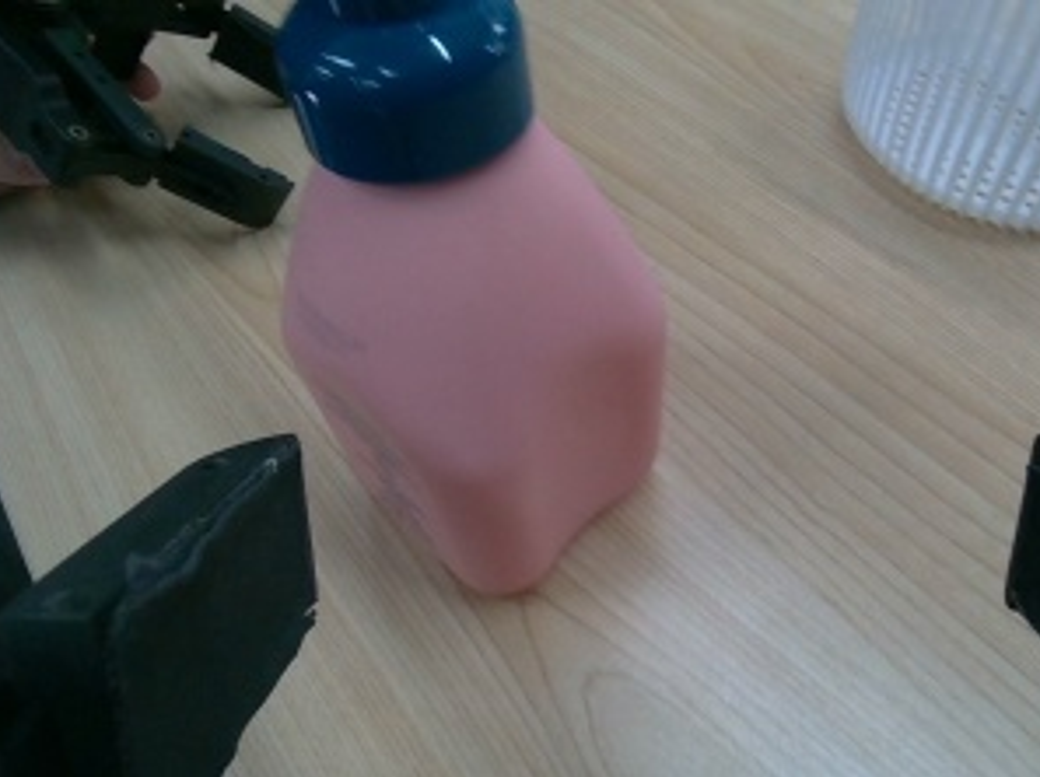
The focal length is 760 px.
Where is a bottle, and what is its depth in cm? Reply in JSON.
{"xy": [474, 320], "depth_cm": 12.8}
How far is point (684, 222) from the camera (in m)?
0.28
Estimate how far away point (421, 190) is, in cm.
11.7
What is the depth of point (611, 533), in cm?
20.3
